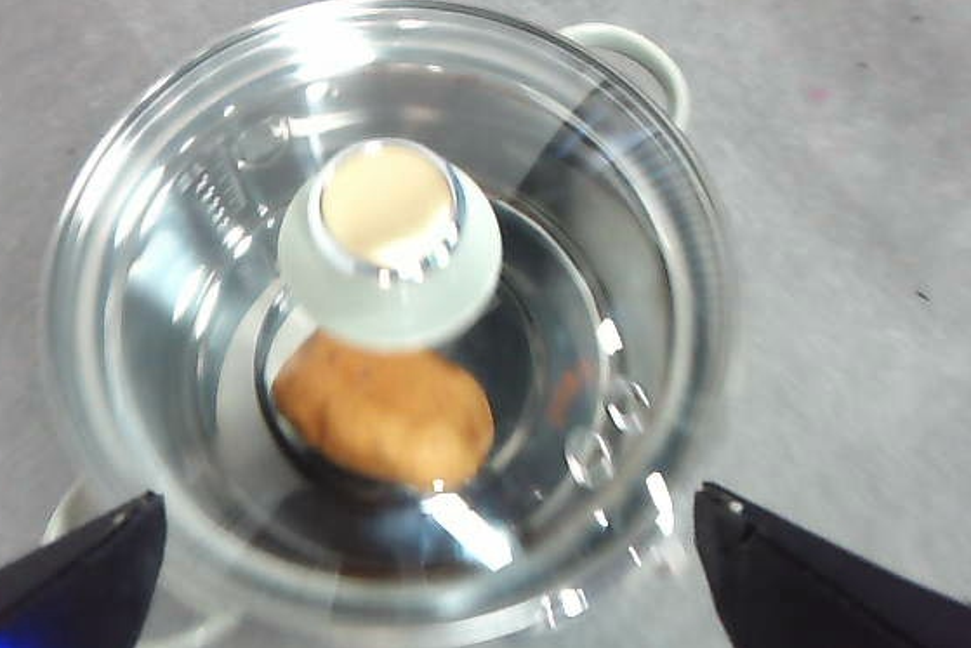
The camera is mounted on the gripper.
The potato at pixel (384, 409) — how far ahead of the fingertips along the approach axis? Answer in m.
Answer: 0.168 m
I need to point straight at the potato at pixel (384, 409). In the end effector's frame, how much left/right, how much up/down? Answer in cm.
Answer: 1.9 cm left, 5.8 cm down
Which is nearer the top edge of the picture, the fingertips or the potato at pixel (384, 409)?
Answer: the potato at pixel (384, 409)
